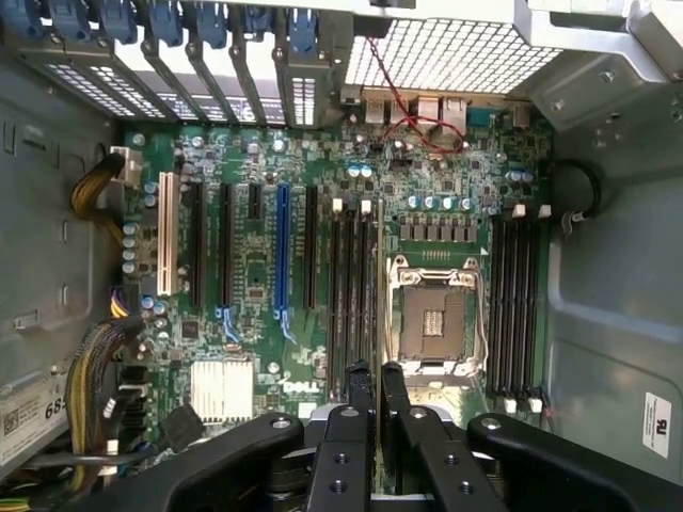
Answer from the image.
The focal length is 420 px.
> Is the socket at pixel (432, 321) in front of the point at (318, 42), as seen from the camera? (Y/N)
N
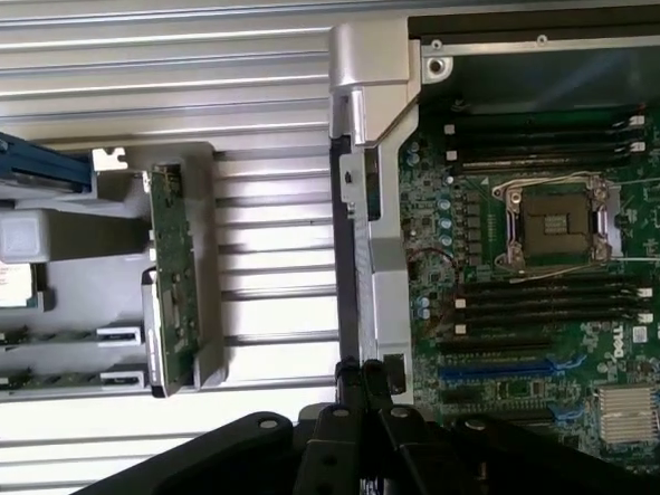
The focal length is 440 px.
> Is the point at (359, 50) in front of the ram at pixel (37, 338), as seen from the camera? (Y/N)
Y
